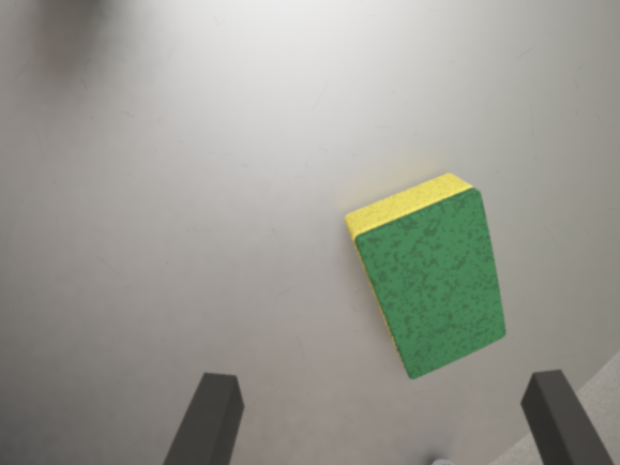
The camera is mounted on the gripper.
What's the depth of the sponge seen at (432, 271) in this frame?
Roughly 0.177 metres.
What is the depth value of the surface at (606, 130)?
Roughly 0.191 metres.
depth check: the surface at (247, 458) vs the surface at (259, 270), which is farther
The surface at (247, 458).
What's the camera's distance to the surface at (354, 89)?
Roughly 0.175 metres.
